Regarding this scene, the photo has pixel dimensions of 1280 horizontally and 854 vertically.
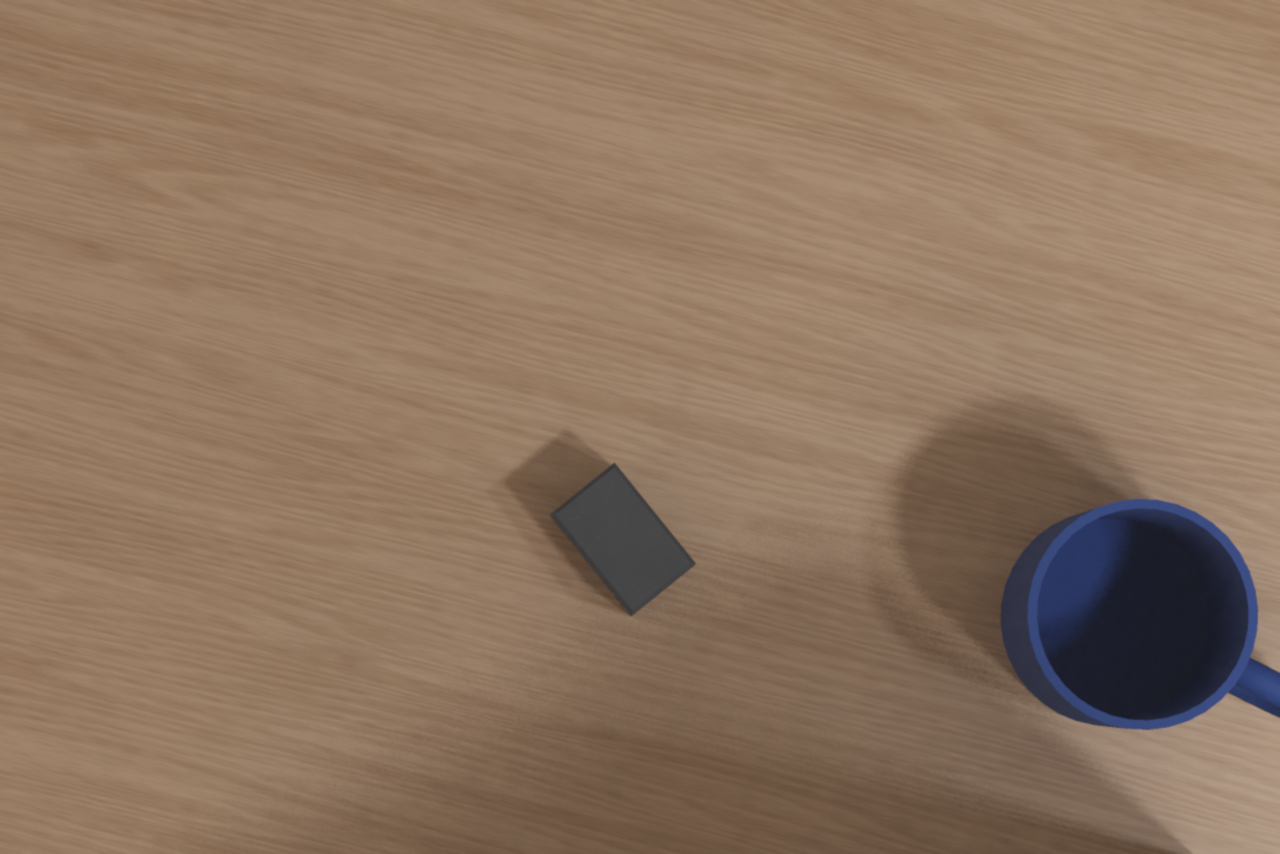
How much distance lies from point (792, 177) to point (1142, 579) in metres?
0.178

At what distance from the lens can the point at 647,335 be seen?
4.626 feet

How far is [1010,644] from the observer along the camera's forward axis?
1383 mm

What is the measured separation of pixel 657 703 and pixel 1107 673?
150mm

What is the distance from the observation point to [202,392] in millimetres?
1407

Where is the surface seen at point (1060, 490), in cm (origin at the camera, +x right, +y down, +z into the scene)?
(14.1, 2.1, 140.8)

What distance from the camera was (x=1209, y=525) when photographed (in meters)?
1.318

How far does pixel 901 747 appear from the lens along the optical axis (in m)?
1.403

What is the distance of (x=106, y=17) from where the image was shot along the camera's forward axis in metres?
1.414

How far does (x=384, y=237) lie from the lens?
1.411m

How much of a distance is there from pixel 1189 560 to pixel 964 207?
140 millimetres

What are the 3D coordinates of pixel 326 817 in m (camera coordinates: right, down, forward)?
(-0.104, 0.130, 1.400)

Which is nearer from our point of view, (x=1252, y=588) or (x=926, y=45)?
(x=1252, y=588)

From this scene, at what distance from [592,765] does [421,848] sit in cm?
6.3

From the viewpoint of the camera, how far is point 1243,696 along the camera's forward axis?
4.528 feet

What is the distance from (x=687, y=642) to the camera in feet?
4.607

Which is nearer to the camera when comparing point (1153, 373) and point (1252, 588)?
point (1252, 588)

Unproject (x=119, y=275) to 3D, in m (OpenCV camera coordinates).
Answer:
(-0.175, -0.051, 1.409)

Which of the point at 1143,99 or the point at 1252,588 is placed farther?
the point at 1143,99

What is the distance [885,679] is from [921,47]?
213mm
